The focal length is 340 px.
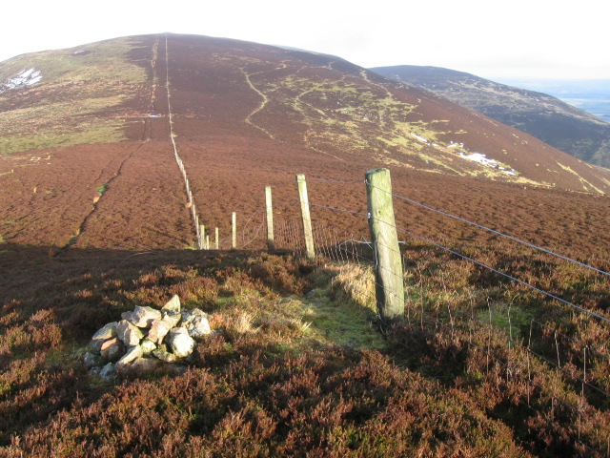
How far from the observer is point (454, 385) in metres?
3.62

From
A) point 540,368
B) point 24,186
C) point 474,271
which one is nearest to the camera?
point 540,368

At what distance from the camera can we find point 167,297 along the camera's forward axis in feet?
18.7

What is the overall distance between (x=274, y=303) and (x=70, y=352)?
2976 millimetres

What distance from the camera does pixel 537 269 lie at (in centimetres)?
679

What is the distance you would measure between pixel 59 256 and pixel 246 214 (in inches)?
478

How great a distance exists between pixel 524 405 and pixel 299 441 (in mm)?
2276

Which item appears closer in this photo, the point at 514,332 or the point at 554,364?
the point at 554,364

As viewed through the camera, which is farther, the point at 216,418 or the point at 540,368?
the point at 540,368

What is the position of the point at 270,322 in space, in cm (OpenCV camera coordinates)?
(-51, 137, 496)

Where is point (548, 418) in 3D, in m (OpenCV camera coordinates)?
(2.21, 1.72, 3.09)

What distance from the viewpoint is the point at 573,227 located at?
76.5ft

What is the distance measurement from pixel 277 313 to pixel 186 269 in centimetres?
315

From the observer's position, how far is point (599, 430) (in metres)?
2.89

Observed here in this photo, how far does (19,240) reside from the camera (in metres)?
20.4

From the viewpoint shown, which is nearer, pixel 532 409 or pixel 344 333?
pixel 532 409

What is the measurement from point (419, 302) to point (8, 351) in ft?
19.6

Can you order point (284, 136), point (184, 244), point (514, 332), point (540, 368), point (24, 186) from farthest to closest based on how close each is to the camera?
1. point (284, 136)
2. point (24, 186)
3. point (184, 244)
4. point (514, 332)
5. point (540, 368)

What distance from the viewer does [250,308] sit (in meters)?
5.61

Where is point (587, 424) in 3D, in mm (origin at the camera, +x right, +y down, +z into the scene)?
(2441, 1684, 2939)

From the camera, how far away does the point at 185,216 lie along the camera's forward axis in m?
25.0

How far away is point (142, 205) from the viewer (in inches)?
1056

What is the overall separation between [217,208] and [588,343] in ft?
82.3
